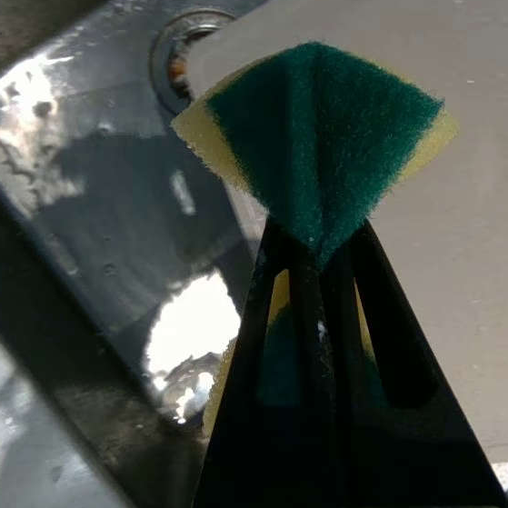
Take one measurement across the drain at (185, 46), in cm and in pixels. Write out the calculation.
True size ≈ 10.6 cm
Endpoints: (158, 98), (205, 9)
Size in the image = sqrt((205 - 158)^2 + (98 - 9)^2) = 101 px
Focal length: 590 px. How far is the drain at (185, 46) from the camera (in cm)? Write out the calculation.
Depth = focal length * true size / size in the image = 590 * 10.6 / 101 = 61.9 cm
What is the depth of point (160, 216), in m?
0.581
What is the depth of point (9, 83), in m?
0.570
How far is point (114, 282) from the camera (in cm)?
57.4
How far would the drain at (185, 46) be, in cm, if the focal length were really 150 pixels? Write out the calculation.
Depth = focal length * true size / size in the image = 150 * 10.6 / 101 = 15.7 cm
